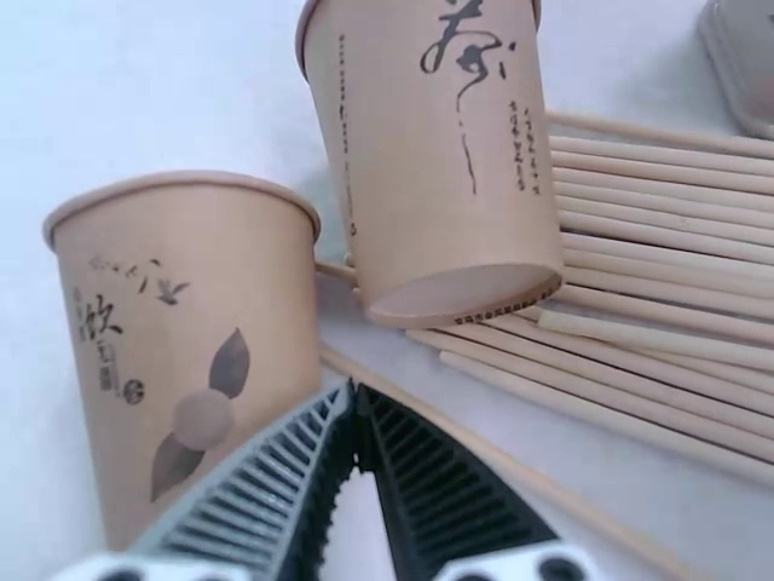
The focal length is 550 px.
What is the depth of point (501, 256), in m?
0.12
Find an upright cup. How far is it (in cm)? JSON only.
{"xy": [182, 327], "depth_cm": 12.7}
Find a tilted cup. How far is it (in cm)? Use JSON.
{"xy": [437, 159], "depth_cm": 11.9}
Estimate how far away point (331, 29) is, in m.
0.14
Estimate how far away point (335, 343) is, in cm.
16.6
